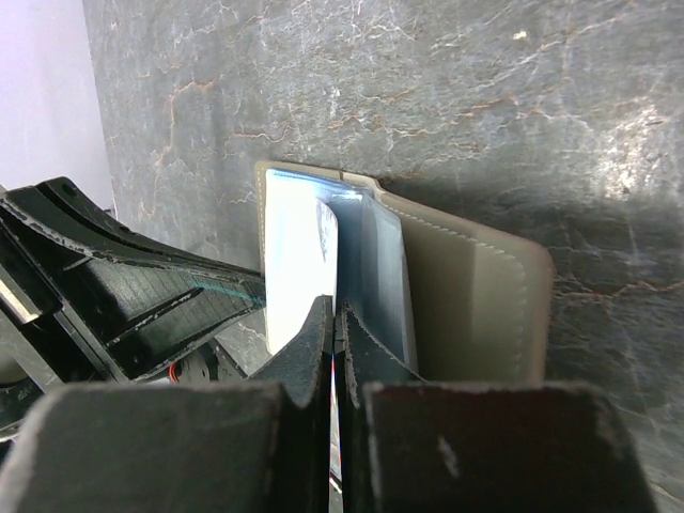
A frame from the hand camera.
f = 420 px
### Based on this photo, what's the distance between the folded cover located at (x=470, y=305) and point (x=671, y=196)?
2 in.

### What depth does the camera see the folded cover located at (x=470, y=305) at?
4 in.

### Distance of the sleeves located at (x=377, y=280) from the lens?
5 in.

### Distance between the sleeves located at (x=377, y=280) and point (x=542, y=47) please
3 in.

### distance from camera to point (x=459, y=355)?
5 in.

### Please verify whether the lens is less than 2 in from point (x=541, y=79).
Nope.

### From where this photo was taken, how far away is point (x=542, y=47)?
4 in.

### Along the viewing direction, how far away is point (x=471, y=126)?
4 in.

